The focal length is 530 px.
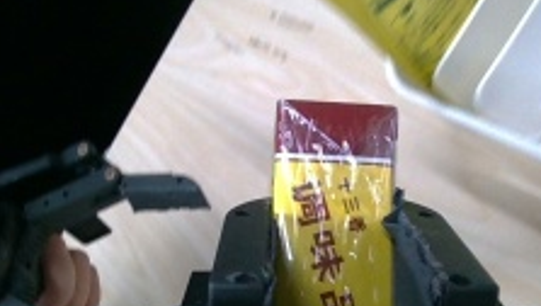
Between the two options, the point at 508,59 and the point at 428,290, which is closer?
the point at 428,290

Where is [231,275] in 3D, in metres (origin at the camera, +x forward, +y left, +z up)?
(0.074, 0.006, -0.018)

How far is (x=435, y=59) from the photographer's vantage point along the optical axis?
0.212 meters

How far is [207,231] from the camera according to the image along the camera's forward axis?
370 mm

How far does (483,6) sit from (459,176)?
8.7cm

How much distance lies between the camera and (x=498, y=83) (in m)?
0.199

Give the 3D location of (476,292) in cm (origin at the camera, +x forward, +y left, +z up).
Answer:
(6.8, -2.7, -1.8)

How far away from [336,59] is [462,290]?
0.287 meters

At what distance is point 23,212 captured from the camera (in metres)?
0.254

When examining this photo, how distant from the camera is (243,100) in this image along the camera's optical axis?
394 millimetres

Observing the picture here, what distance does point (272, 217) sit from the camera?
98 mm

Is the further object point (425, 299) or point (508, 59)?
point (508, 59)

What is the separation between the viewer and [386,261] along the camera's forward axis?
9.5cm

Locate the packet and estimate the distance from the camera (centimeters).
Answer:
[336,263], 9.5 centimeters

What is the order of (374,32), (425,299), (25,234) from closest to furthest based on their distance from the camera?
(425,299) → (374,32) → (25,234)

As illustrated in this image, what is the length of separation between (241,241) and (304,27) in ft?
1.012

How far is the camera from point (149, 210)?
10.26 inches

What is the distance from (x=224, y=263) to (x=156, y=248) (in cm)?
34.0
